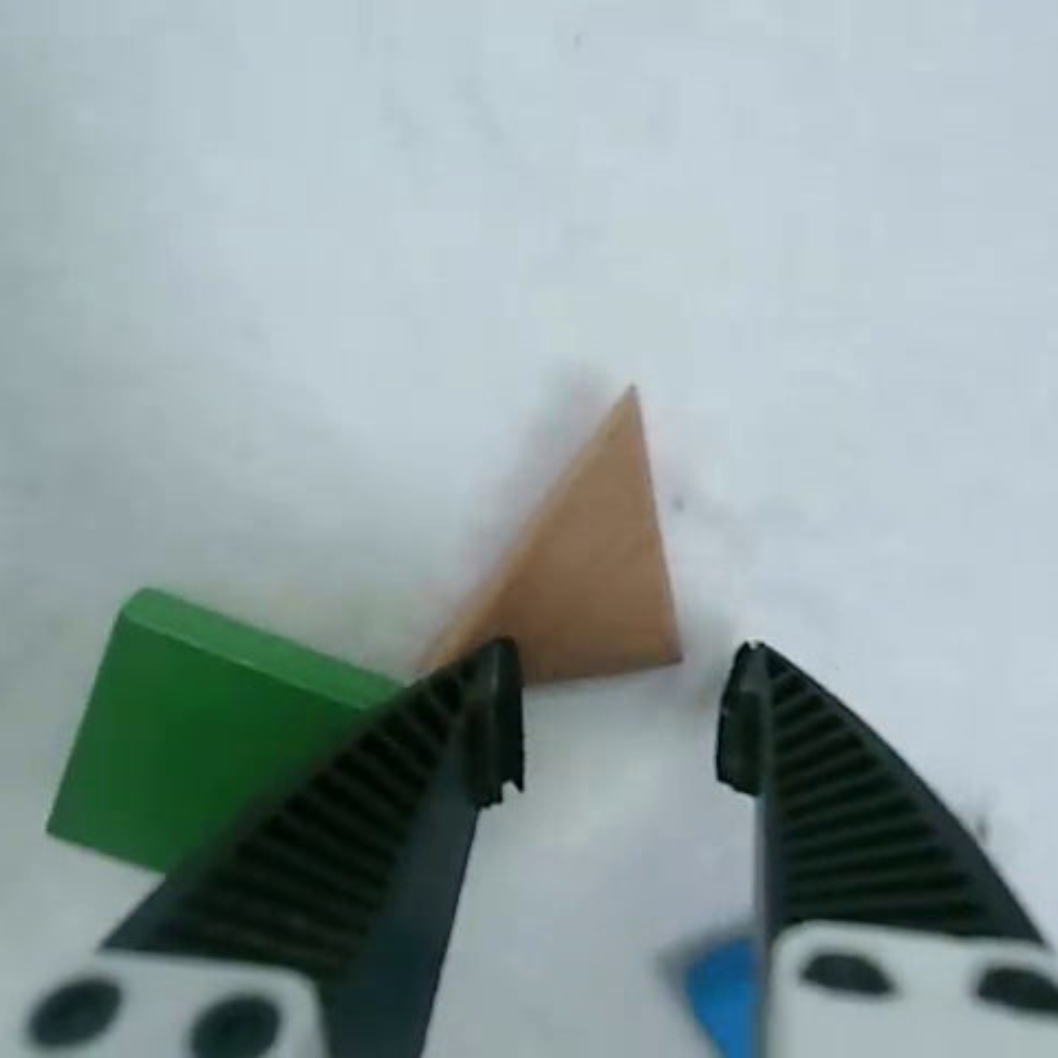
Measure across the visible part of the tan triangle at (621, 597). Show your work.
Physical size: about 2.6 cm
Edge pixels: (528, 527), (678, 640)
Apparent size = sqrt((678 - 528)^2 + (640 - 527)^2) = 188 px
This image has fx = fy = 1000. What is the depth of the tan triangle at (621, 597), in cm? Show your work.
Distance from the camera = focal length * physical size / apparent size = 1000 * 2.6 / 188 = 13.8 cm
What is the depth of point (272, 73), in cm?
12.0
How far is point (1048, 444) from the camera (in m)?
0.13
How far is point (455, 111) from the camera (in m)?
0.12
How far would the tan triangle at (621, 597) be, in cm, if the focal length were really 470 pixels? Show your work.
Distance from the camera = focal length * physical size / apparent size = 470 * 2.6 / 188 = 6.5 cm
